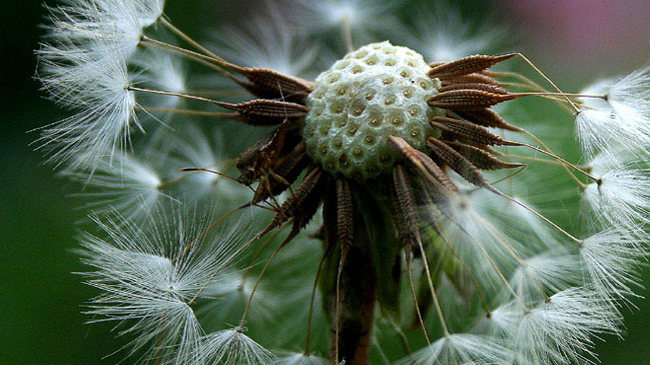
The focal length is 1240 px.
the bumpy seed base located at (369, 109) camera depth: 61 mm.
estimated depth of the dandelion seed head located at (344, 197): 60 mm.
